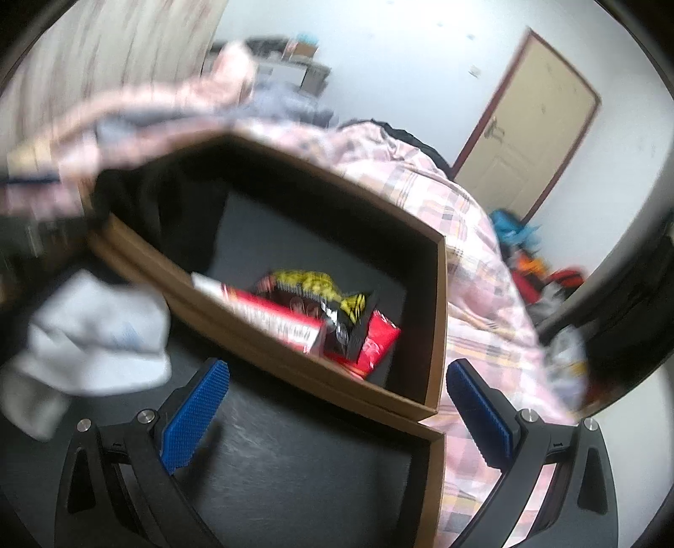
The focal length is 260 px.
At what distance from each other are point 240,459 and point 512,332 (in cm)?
31.1

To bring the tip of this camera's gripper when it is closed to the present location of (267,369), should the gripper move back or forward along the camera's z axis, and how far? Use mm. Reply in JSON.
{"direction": "forward", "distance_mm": 34}

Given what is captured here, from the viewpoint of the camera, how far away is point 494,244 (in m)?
0.359

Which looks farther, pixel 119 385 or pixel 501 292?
pixel 501 292

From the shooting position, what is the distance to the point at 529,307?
1059 mm

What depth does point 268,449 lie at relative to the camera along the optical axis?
0.147 meters

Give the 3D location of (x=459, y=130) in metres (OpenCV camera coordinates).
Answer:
(0.971, -1.211, 1.572)

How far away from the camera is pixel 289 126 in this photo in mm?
383

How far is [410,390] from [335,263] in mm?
178

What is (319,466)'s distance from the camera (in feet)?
0.493

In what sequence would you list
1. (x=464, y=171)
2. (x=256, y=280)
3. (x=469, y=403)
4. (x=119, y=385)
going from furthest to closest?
(x=464, y=171), (x=256, y=280), (x=119, y=385), (x=469, y=403)

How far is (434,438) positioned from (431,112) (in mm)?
2103

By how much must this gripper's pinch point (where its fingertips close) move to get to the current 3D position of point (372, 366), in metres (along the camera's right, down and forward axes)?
(0.031, 0.028, 0.076)

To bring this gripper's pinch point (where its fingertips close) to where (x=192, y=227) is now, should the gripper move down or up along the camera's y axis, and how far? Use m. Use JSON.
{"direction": "up", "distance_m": 0.093}

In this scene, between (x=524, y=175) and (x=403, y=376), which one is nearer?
(x=403, y=376)

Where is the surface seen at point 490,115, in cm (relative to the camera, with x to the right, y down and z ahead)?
(120.1, -131.4, 139.5)

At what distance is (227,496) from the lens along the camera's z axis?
0.113m

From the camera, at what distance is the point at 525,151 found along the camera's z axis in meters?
1.466

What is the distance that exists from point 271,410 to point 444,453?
130mm

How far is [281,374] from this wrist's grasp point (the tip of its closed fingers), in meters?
0.053

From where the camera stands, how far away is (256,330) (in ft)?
0.467

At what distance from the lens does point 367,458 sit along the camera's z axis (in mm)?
165

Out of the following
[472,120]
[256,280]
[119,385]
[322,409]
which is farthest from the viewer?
[472,120]

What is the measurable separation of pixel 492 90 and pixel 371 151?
1853 millimetres

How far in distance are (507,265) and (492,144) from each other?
1012mm

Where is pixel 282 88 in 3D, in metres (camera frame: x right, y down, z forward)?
(-0.171, -0.669, 0.675)
